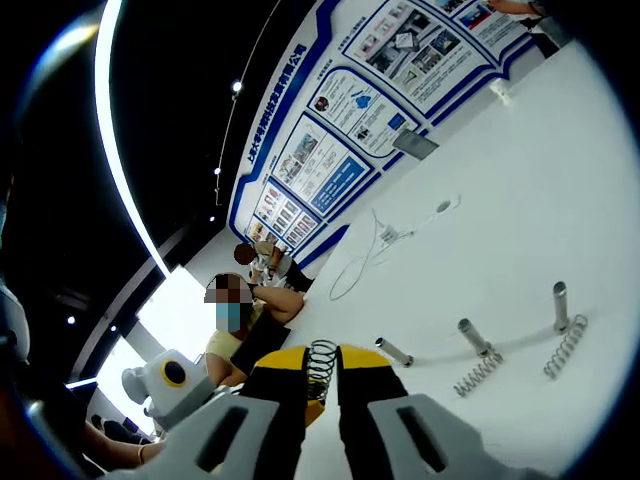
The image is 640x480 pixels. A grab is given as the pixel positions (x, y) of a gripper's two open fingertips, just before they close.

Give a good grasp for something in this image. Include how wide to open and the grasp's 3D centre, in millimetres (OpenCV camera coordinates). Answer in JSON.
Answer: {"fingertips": [[461, 351], [489, 325]], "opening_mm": 34, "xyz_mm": [134, 81, 136]}

